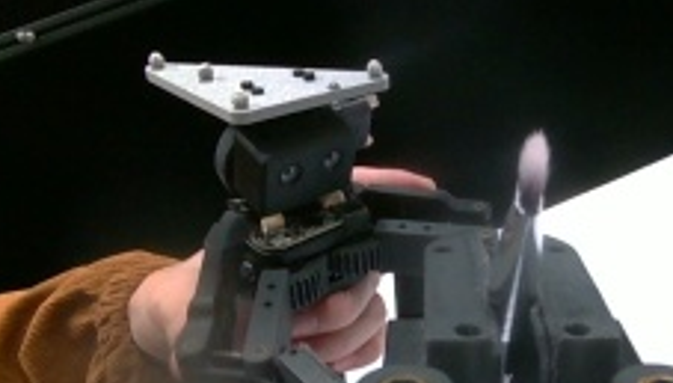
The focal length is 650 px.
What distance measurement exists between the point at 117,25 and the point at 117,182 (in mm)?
278

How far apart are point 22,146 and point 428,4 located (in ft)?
2.544

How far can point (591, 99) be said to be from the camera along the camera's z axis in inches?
50.63

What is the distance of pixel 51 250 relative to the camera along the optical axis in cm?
129.0

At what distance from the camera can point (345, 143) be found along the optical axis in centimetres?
25.4

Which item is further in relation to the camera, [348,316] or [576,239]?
[576,239]

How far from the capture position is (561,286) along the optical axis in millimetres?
83

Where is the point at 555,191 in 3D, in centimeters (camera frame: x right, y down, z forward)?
(46.9, -0.1, 132.7)

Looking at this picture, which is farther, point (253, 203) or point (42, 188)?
point (42, 188)

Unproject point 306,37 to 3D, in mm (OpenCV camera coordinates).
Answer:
(-47, -280, 1230)

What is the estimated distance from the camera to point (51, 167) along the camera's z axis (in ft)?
4.133

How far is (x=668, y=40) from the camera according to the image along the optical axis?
1270mm

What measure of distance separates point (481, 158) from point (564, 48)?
10.76 inches

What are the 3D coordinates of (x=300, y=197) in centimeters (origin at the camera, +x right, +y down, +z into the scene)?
(-1.3, 0.3, 25.5)

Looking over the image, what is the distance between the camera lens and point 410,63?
1.249 metres

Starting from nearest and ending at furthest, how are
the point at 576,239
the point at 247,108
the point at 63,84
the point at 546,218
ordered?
the point at 247,108 → the point at 576,239 → the point at 546,218 → the point at 63,84

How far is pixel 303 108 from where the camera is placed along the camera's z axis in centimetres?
23.8

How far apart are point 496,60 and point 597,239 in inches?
33.63

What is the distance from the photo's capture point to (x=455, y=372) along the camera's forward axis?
75 mm

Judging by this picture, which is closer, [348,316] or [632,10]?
[348,316]

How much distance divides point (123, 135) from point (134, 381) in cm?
97.9

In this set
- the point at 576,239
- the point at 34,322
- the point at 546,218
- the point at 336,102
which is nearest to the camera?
the point at 336,102

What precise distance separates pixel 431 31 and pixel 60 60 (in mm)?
658
